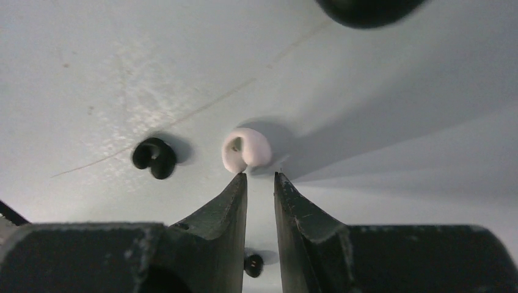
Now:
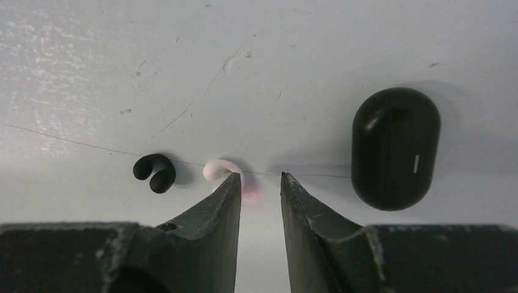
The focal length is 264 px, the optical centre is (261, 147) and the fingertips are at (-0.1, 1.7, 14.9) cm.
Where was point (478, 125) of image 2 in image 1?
out of view
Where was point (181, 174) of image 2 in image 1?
[181, 152]
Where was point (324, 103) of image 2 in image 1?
out of view
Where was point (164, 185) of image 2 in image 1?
[164, 171]
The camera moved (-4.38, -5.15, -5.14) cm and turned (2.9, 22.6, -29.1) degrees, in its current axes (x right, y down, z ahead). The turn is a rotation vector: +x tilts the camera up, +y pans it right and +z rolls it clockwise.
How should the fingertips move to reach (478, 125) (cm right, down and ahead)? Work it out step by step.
Match in image 1: out of view, so can't triangulate
Estimated depth ~ 13.4 cm
Right of the camera ~ 11.2 cm
Down from the camera ~ -1.1 cm
From the fingertips = (right, down, depth) - fingertips = (11.2, -1.1, 13.4) - (-0.1, 1.7, 14.9) = (11.3, -2.8, -1.5) cm
Is that point where the fingertips would close? no
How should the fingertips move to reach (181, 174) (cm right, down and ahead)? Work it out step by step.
Match in image 1: (181, 152)
Lens distortion: small
Without the rotation = (181, 152) rotated by (-2.9, -22.6, 29.1) degrees = (56, 89)
Disparity in x = 56 - 181 = -125 px
Pixels from centre = 56 - 261 = -205 px
Depth = (focal length * move right - pixels from centre * move ahead) / disparity = (264 * (-4.38) - (-205) * (-5.14)) / (-125) = (-1156.32 - 1053.7) / (-125) = -2210.02 / (-125) = 17.7 cm
Right of the camera = (x - centre x) * depth / focal length = (181 - 261) * 17.7 / 264 = -5.4 cm
Down from the camera = (y - centre y) * depth / focal length = (174 - 147) * 17.7 / 264 = 1.8 cm
From the fingertips = (right, down, depth) - fingertips = (-5.4, 1.8, 17.7) - (-0.1, 1.7, 14.9) = (-5.3, 0.1, 2.8) cm
Is that point where the fingertips would close? no
